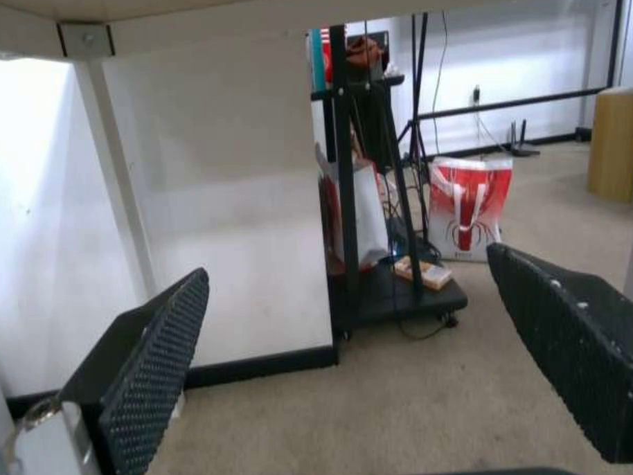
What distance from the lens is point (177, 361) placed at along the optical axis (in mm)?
95

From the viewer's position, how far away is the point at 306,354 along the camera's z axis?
3.186 ft

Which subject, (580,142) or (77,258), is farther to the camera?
(580,142)

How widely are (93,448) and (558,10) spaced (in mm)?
3683

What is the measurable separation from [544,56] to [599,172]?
142.7 cm

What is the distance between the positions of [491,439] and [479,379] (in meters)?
0.16

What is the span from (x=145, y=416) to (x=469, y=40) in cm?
328.1

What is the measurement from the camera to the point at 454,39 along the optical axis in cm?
279.2

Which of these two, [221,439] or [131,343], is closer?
[131,343]

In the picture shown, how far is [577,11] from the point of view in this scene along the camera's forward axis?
2767mm

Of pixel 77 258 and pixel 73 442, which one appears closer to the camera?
pixel 73 442

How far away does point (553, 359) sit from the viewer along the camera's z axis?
0.286 feet

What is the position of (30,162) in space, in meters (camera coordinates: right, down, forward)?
(-0.680, -0.134, 0.800)

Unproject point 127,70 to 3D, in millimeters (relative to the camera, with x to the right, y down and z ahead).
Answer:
(-430, -285, 768)

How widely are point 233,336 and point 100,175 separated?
17.90 inches

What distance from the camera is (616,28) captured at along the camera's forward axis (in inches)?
102.66

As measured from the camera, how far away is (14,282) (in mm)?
869

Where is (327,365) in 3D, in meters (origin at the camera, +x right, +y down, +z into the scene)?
(0.035, 0.281, 0.983)

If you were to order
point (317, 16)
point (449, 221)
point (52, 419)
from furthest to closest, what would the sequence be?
1. point (449, 221)
2. point (317, 16)
3. point (52, 419)

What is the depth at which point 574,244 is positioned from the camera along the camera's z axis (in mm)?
1405

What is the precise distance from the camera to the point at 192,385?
967mm

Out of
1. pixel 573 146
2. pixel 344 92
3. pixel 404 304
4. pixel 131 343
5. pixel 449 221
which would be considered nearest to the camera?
pixel 131 343

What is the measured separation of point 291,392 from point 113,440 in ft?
2.93
